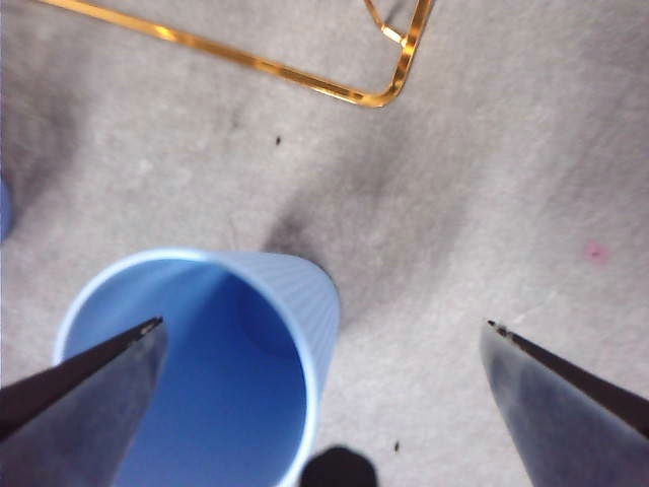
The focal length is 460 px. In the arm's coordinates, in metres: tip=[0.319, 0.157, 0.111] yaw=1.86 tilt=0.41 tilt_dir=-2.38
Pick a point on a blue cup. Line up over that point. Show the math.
Blue cup: pixel (250, 317)
Going straight down, the gripper lands at: (368, 292)
Error right in the picture ≈ -0.060 m
Error up in the picture ≈ -0.015 m
Picture right, in the arm's axes = (cos(yaw), sin(yaw)) = (cos(1.86), sin(1.86)) = (-0.285, 0.958)
Picture up, in the arm's axes = (-sin(yaw), cos(yaw)) = (-0.958, -0.285)
Move = error right · picture right + error up · picture up = -0.060 · (-0.285, 0.958) + (-0.015) · (-0.958, -0.285) = (0.031, -0.053) m
New position = tip + move = (0.319, 0.157) + (0.031, -0.053) = (0.350, 0.104) m
Length of the move = √(0.031² + (-0.053)²) = 0.061 m
Lined up before the move (within 0.02 m)? 0.061 ≥ 0.02, so no
